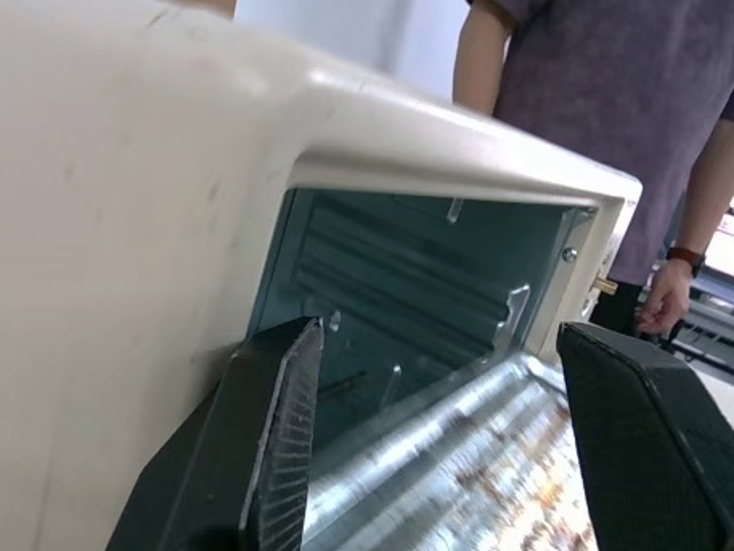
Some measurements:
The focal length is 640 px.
Query: Let me check the distance from the person @ (636, 58) to the spot at (697, 26).
1: 4.0in
2: 8.1in
Result: 1
Query: Which is the closer of the two, the spot at (408, 153) or the person @ (636, 58)?
1: the person @ (636, 58)
2: the spot at (408, 153)
Result: 2
Query: How far does the camera sit from the spot at (66, 440)?
1: 2.1in
2: 0.7in
3: 1.2in
4: 3.7in
Result: 4
Query: Next: the spot at (240, 241) or the spot at (697, 26), which is closer to the camera?
1: the spot at (240, 241)
2: the spot at (697, 26)
Result: 1
